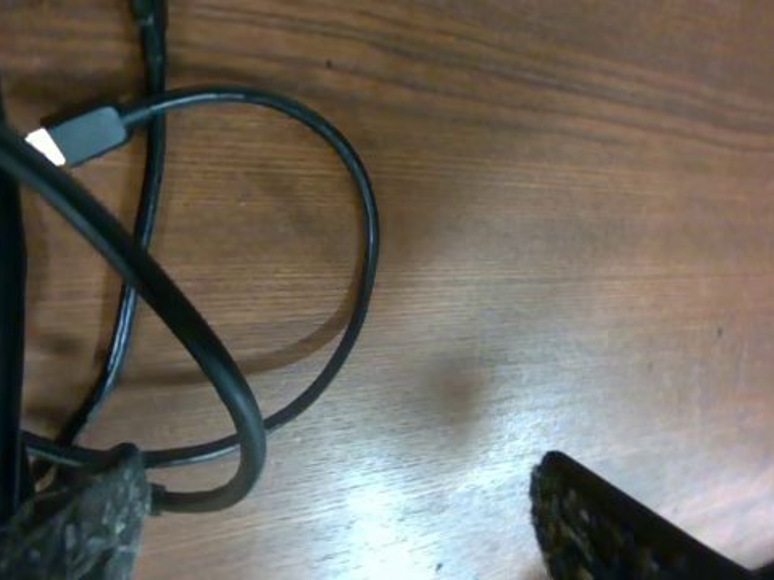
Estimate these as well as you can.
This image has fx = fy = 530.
To be level with the connector near x=89, y=134, the gripper must still advance 8.9 cm.
For a straight-on approach to the connector near x=89, y=134, shift the end effector 7.7 cm to the left and 4.6 cm up.
